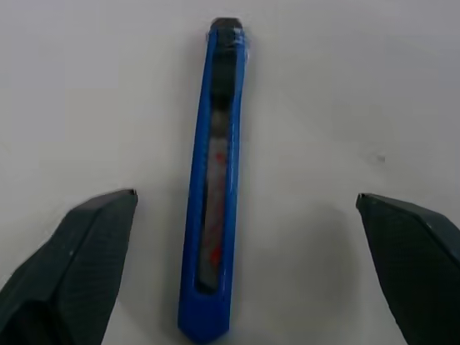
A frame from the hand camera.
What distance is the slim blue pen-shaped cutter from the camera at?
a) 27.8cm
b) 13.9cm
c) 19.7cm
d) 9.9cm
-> d)
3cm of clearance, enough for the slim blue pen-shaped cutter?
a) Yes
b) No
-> a)
